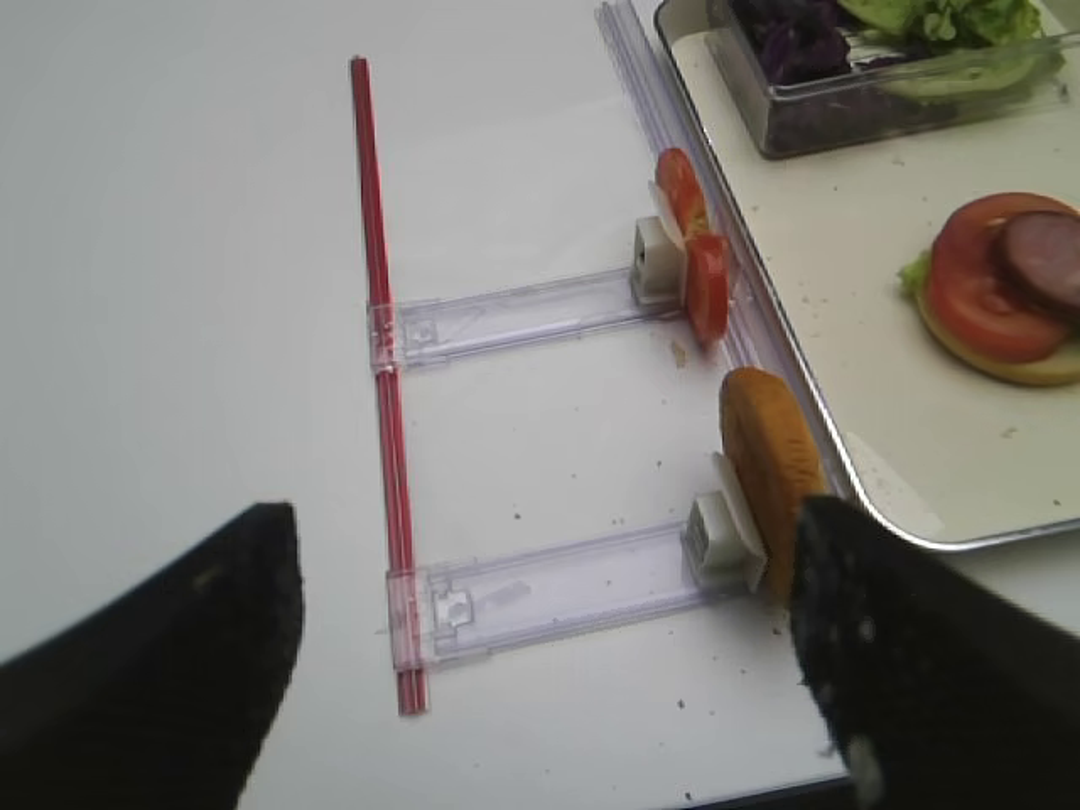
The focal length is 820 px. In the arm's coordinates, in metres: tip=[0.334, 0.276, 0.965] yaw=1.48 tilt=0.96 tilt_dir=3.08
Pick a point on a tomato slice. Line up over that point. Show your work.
Tomato slice: pixel (706, 252)
Where the gripper would land: (565, 768)
Offset right in the image ~ 0.064 m
Offset up in the image ~ 0.190 m
Image right, in the arm's axes = (cos(yaw), sin(yaw)) = (cos(1.48), sin(1.48)) = (0.091, 0.996)
Image up, in the arm's axes = (-sin(yaw), cos(yaw)) = (-0.996, 0.091)
Move = offset right * image right + offset up * image up = 0.064 * (0.091, 0.996) + 0.190 * (-0.996, 0.091) = (-0.183, 0.081) m
Goal = tip + move = (0.334, 0.276) + (-0.183, 0.081) = (0.151, 0.357) m
Length of the move = sqrt((-0.183)**2 + 0.081**2) = 0.200 m
Lined up already (within 0.02 m)? 0.200 >= 0.02, so no
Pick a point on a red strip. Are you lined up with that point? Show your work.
Red strip: pixel (392, 437)
Where the gripper would land: (565, 768)
Offset right in the image ~ -0.076 m
Offset up in the image ~ 0.138 m
Image right, in the arm's axes = (cos(yaw), sin(yaw)) = (cos(1.48), sin(1.48)) = (0.091, 0.996)
Image up, in the arm's axes = (-sin(yaw), cos(yaw)) = (-0.996, 0.091)
Move = offset right * image right + offset up * image up = -0.076 * (0.091, 0.996) + 0.138 * (-0.996, 0.091) = (-0.144, -0.063) m
Goal = tip + move = (0.334, 0.276) + (-0.144, -0.063) = (0.190, 0.213) m
Length of the move = sqrt((-0.144)**2 + (-0.063)**2) = 0.157 m
Lined up (within 0.02 m)? 0.157 >= 0.02, so no
